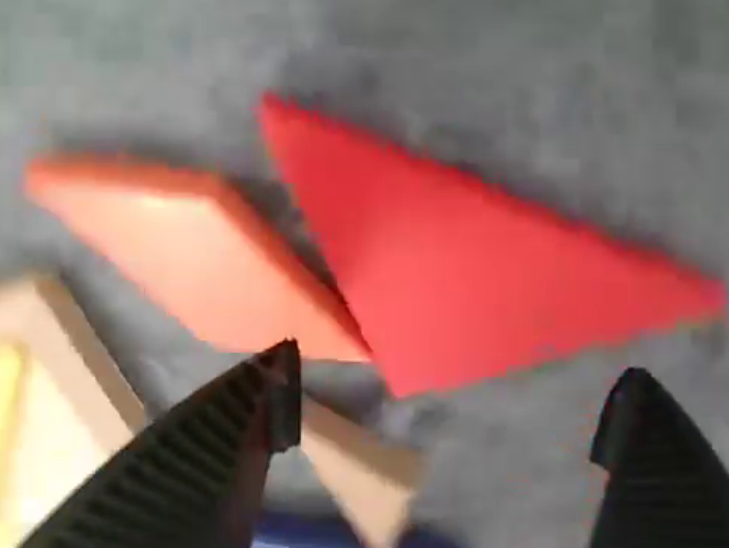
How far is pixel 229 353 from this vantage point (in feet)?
0.501

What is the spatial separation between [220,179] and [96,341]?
0.161 feet

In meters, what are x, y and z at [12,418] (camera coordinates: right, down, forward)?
(-0.079, 0.033, 0.153)

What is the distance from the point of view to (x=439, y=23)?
0.377ft

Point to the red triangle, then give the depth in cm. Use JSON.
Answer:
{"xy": [490, 273], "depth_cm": 13.1}

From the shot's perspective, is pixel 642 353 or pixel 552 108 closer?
pixel 552 108

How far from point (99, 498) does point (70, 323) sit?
6.4cm

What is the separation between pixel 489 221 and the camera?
126 mm

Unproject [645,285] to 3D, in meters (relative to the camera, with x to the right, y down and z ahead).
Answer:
(0.052, 0.002, 0.131)

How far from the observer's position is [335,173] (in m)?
0.122

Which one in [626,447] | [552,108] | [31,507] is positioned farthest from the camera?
[31,507]

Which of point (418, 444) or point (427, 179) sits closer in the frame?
point (427, 179)

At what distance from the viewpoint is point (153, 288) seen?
13.7 centimetres

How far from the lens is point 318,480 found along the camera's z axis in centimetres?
17.2

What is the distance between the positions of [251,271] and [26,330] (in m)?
0.050

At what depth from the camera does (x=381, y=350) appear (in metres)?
0.141

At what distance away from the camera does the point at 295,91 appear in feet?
0.398
